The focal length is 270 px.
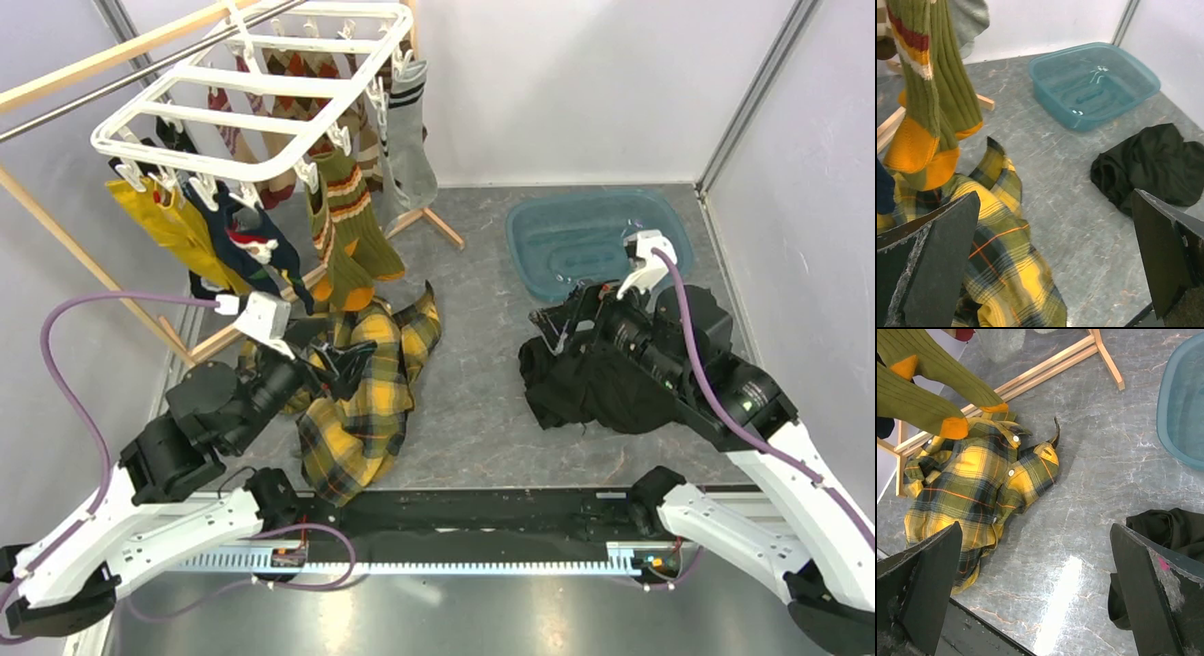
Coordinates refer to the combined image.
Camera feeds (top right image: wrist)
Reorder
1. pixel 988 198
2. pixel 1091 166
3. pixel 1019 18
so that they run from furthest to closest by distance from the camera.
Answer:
pixel 1019 18
pixel 1091 166
pixel 988 198

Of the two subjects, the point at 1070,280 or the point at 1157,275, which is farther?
the point at 1070,280

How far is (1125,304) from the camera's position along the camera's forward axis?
1.436 feet

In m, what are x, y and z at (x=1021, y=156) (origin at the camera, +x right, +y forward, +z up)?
(-0.041, 0.581, 0.014)

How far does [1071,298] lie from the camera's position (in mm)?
429

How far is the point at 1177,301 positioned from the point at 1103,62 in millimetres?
832

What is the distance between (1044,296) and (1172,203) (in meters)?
0.380

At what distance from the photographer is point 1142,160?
23.01 inches

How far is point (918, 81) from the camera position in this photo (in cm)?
16.4

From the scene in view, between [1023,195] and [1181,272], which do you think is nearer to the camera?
[1181,272]

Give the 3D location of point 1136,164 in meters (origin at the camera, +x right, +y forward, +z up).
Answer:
(0.209, 0.567, -0.002)

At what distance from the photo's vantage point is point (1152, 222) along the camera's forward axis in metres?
0.113

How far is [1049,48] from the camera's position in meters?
0.869

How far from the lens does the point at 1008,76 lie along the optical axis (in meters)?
0.740

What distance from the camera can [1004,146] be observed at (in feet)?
1.937

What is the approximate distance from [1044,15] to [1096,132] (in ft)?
1.260

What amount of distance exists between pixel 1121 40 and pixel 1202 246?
105.7cm
